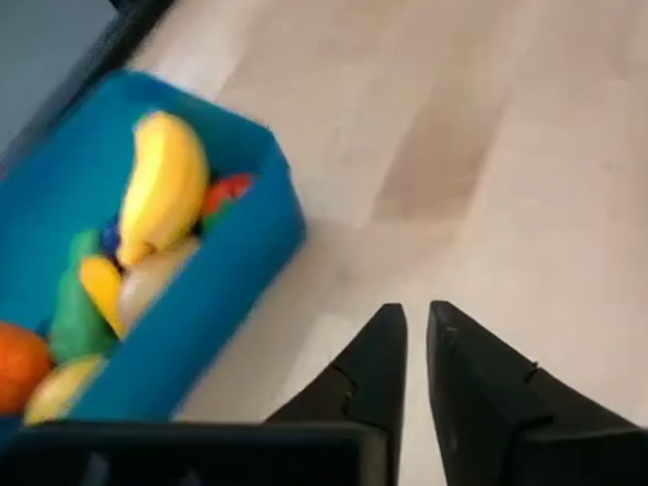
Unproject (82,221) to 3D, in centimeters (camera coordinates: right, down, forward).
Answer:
(-13.9, -1.2, 29.7)

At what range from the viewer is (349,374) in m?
0.072

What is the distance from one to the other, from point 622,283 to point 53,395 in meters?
0.243

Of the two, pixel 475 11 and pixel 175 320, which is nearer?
pixel 175 320

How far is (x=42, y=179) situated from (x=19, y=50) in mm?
2312

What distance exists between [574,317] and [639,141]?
0.098 meters

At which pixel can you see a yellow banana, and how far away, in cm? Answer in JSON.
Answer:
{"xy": [162, 179], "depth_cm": 23.6}

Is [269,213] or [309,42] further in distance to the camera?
[309,42]

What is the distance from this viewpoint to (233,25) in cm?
37.4

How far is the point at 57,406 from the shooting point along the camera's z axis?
0.210 meters

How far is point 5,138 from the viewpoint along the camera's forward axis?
1.880m

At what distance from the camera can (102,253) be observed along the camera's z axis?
25.9 cm

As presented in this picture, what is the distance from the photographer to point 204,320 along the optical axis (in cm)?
22.3

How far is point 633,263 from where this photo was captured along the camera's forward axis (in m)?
0.206

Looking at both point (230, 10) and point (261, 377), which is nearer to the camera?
point (261, 377)

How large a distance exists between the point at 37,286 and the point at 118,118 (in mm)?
105

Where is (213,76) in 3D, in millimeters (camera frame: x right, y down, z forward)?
(-76, -116, 352)

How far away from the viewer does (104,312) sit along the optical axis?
0.245 metres
